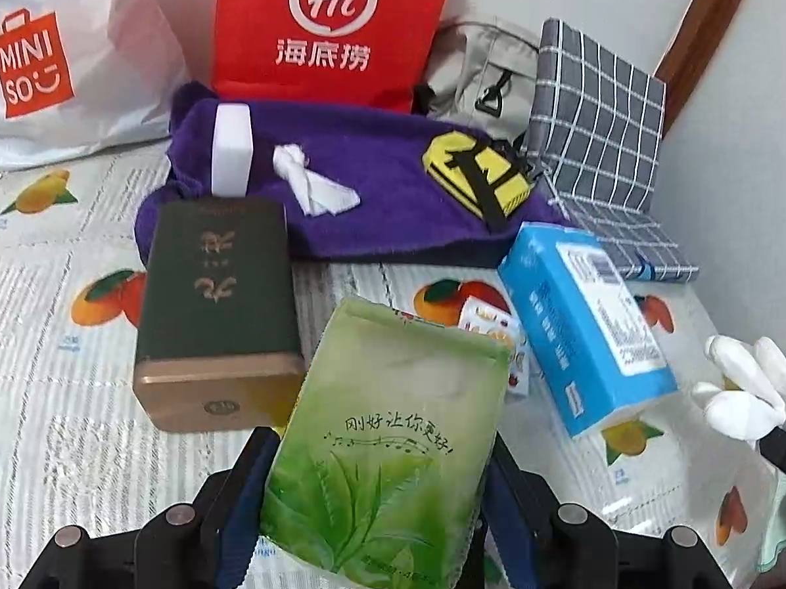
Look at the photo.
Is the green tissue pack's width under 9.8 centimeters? Yes
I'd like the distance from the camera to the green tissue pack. ~9.6 centimeters
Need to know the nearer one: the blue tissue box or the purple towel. The blue tissue box
